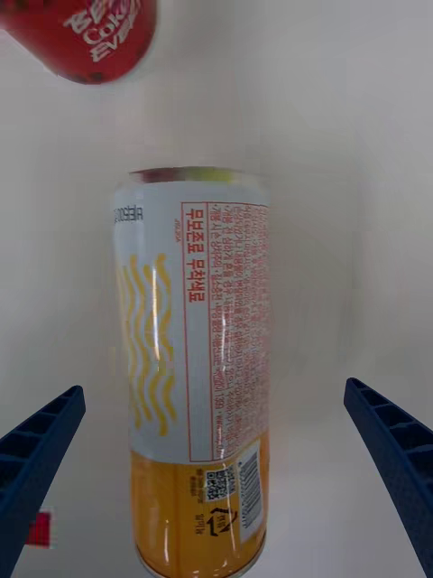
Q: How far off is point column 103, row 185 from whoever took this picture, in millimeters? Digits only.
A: 148
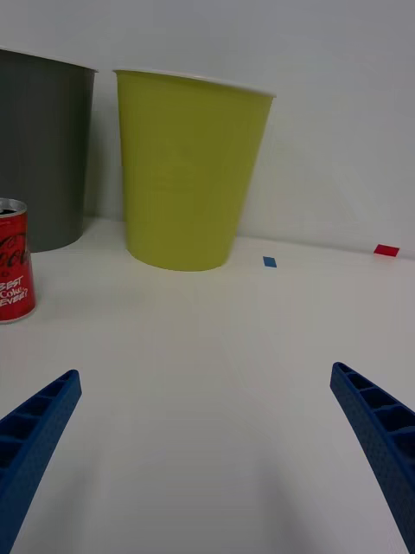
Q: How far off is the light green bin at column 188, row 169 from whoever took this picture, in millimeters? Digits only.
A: 393
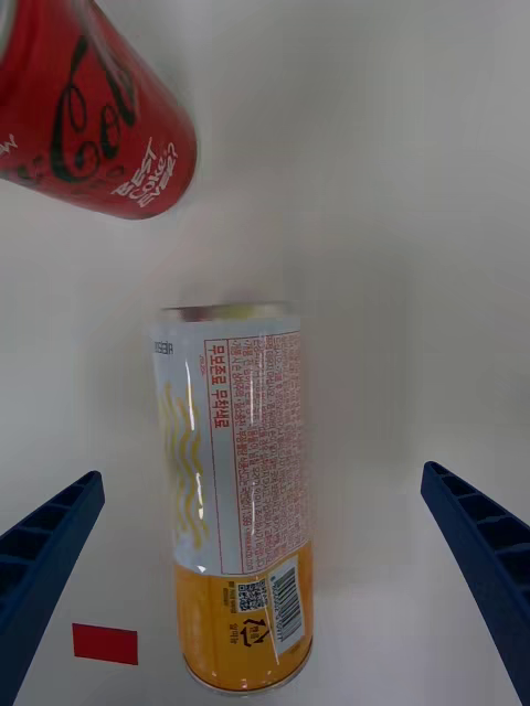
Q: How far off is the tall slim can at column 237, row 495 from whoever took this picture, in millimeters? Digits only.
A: 137
